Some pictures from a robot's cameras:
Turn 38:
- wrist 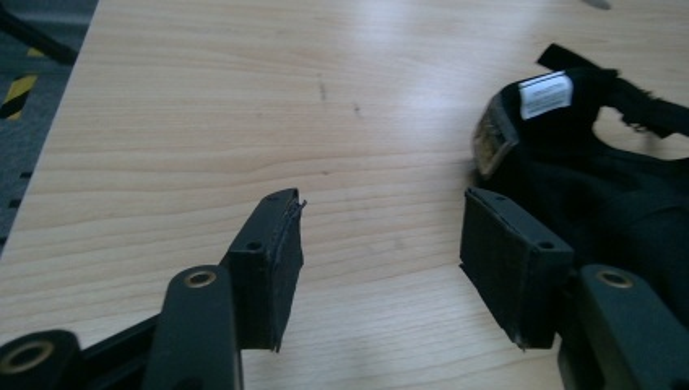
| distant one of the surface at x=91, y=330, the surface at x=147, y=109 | surface at x=147, y=109 |
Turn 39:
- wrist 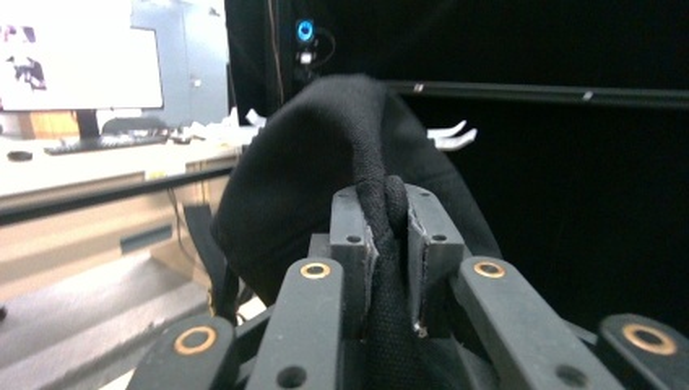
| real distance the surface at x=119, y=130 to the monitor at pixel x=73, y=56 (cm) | 38 |
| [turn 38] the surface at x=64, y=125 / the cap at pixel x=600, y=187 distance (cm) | 28 |
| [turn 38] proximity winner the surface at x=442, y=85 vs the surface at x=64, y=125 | surface at x=64, y=125 |
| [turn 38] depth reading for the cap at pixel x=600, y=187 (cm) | 18 |
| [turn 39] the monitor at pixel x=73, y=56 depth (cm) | 136 |
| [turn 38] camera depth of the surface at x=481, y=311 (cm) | 16 |
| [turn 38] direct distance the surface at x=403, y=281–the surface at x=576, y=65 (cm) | 18 |
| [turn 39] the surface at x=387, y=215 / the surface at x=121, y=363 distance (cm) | 148 |
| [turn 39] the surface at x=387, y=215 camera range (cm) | 11 |
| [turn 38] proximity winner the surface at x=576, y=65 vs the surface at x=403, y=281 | surface at x=403, y=281 |
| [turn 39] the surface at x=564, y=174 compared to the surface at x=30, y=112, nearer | surface at x=564, y=174 |
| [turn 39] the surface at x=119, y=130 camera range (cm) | 166 |
